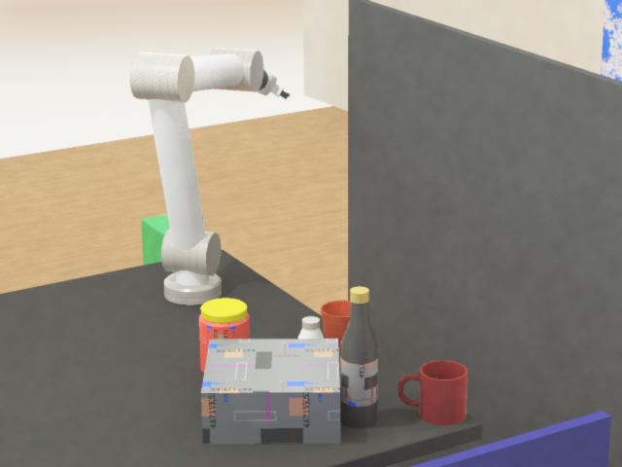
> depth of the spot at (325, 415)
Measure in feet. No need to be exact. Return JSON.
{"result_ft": 8}
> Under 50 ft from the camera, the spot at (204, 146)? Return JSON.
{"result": true}
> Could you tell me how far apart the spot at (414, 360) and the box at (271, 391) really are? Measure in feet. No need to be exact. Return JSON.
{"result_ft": 3}
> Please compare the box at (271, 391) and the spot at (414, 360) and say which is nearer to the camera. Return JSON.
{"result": "box at (271, 391)"}
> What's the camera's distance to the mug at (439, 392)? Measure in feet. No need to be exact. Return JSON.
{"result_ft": 8}
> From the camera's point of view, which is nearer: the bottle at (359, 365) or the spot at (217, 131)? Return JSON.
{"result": "bottle at (359, 365)"}
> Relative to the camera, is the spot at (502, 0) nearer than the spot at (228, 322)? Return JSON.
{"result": false}
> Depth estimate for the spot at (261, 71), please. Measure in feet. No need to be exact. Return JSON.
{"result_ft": 10}
